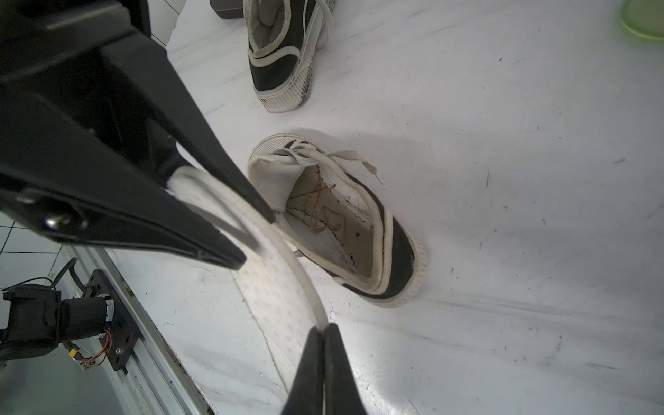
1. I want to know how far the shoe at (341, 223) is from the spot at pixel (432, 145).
approx. 0.123m
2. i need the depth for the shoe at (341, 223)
approx. 0.251m
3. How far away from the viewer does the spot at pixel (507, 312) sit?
approx. 0.192m
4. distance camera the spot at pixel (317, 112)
approx. 0.321m
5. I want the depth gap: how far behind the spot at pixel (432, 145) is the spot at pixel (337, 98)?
approx. 0.064m
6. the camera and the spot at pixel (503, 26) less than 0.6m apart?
yes
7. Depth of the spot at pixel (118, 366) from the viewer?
approx. 0.367m
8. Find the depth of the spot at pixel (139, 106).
approx. 0.091m
